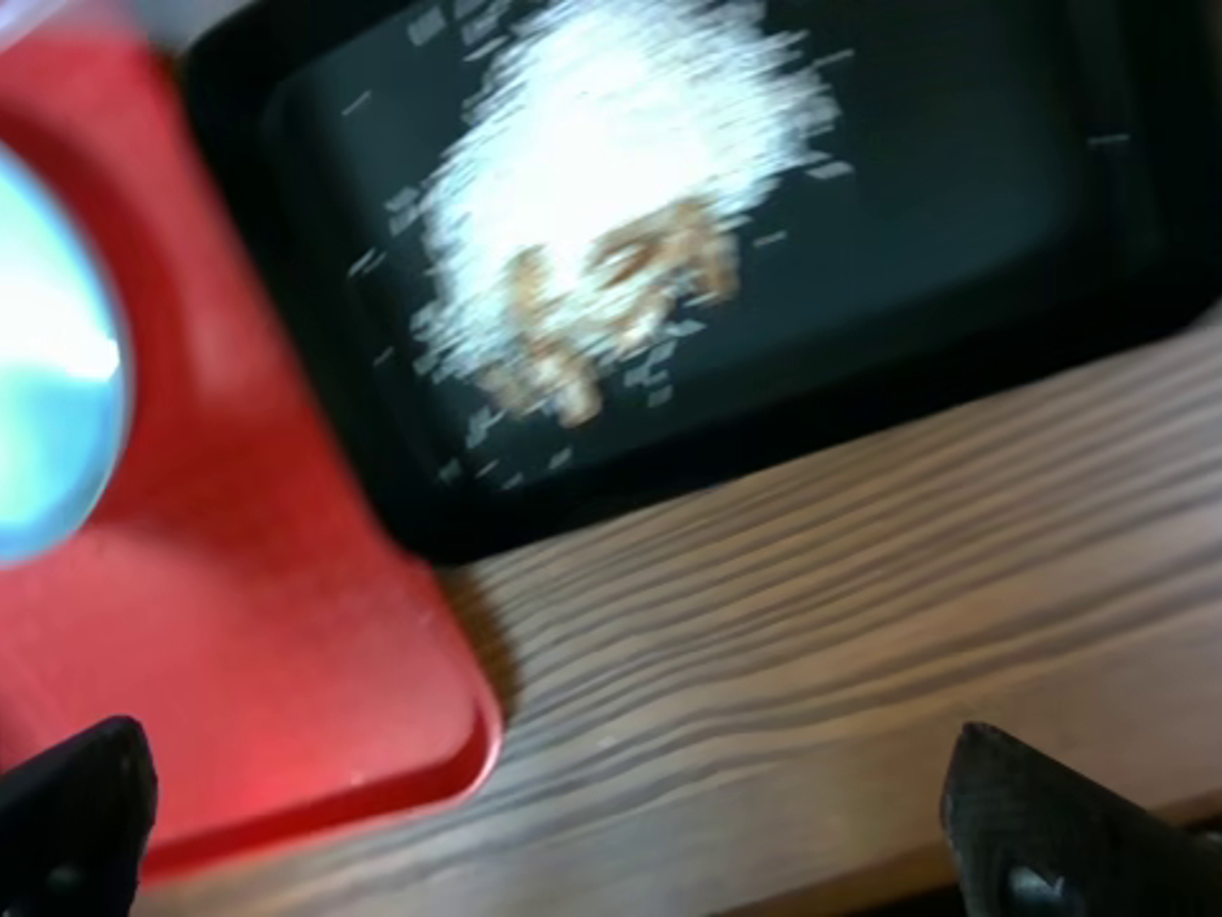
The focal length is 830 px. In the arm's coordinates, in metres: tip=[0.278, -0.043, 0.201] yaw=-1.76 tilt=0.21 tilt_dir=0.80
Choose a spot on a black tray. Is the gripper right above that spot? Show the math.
Black tray: pixel (1027, 238)
Going straight down, the gripper lands at: (654, 375)
Error right in the picture ~ 0.114 m
Error up in the picture ~ 0.049 m
Picture right, in the arm's axes = (cos(yaw), sin(yaw)) = (cos(-1.76), sin(-1.76)) = (-0.188, -0.982)
Picture up, in the arm's axes = (-sin(yaw), cos(yaw)) = (0.982, -0.188)
Move = error right * picture right + error up * picture up = 0.114 * (-0.188, -0.982) + 0.049 * (0.982, -0.188) = (0.027, -0.121) m
Goal = tip + move = (0.278, -0.043) + (0.027, -0.121) = (0.305, -0.164) m
Length of the move = sqrt(0.027**2 + (-0.121)**2) = 0.124 m
Lined up (within 0.02 m)? 0.124 >= 0.02, so no
